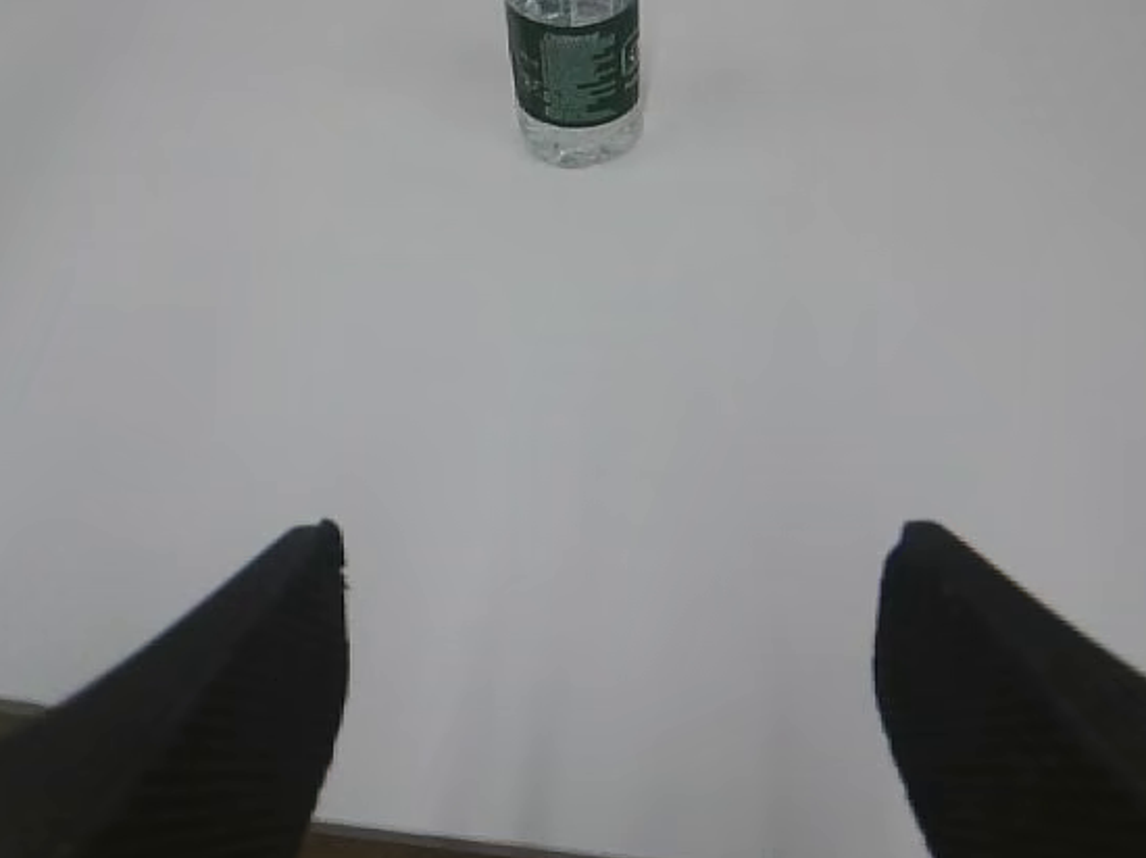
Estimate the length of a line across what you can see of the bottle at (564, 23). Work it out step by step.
Physical size: about 5.6 cm
Endpoints: (506, 25), (639, 22)
Apparent size = sqrt((639 - 506)^2 + (25 - 22)^2) = 133 px
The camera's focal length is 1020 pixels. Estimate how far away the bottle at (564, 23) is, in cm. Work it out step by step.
Distance = focal length * physical size / apparent size = 1020 * 5.6 / 133 = 42.9 cm
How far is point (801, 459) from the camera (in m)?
0.395
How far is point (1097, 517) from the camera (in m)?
0.382
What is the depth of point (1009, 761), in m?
0.091
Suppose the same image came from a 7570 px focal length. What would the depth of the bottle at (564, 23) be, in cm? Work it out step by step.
Distance = focal length * physical size / apparent size = 7570 * 5.6 / 133 = 318.7 cm
